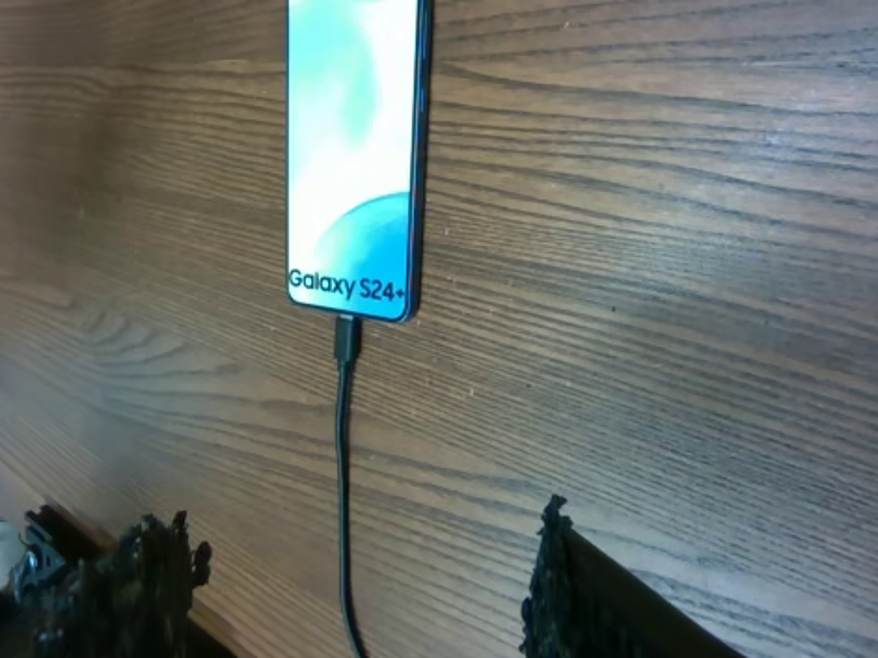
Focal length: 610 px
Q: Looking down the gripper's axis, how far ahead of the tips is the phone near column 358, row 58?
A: Around 21.7 cm forward.
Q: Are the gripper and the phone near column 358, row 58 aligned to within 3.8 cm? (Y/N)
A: N.
